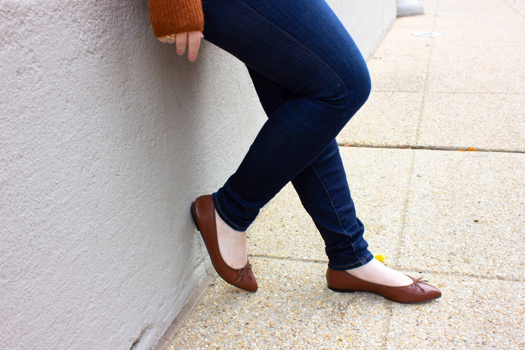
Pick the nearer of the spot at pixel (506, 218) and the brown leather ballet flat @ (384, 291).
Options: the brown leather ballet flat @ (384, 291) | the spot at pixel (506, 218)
the brown leather ballet flat @ (384, 291)
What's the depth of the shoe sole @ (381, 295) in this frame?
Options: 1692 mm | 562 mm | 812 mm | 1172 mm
1172 mm
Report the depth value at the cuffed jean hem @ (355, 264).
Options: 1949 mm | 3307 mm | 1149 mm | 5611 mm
1149 mm
